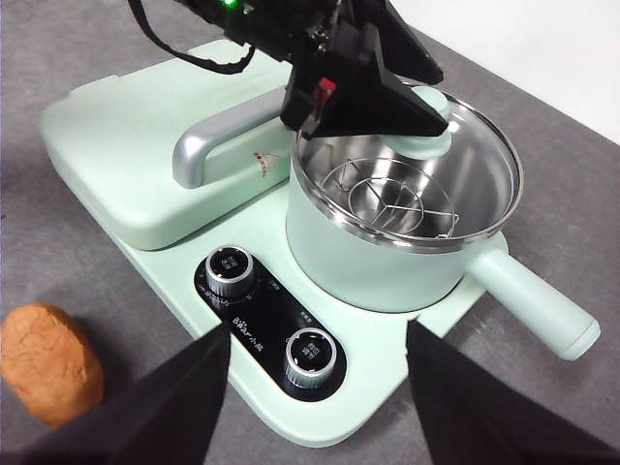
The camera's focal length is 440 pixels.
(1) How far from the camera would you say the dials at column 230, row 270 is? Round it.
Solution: 0.31 meters
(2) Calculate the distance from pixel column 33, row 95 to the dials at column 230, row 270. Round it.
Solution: 0.38 meters
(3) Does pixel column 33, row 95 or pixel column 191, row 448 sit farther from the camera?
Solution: Pixel column 33, row 95
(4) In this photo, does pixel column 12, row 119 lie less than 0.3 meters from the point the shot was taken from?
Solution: No
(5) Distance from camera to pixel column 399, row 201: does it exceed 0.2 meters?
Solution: Yes
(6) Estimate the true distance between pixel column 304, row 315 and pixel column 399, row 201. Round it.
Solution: 0.12 meters
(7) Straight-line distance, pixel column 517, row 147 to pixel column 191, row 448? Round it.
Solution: 0.57 meters
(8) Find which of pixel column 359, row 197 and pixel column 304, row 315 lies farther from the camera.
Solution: Pixel column 359, row 197
